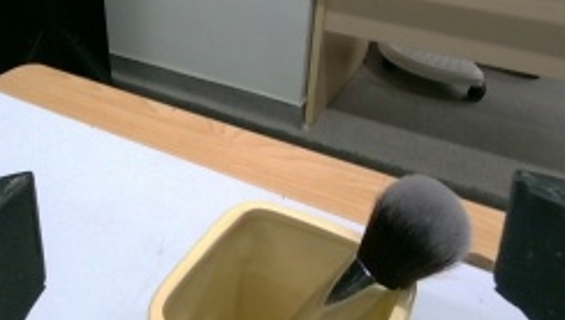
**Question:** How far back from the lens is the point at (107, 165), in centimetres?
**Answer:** 41.6 centimetres.

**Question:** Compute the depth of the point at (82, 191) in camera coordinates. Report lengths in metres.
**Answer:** 0.386 metres.

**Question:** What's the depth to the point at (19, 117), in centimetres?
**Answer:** 46.9 centimetres.

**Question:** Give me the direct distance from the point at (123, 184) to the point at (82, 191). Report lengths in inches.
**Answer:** 1.3 inches.

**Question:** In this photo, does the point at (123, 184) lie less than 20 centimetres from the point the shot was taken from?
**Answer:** No.

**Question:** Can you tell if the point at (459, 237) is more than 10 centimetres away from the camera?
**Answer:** Yes.

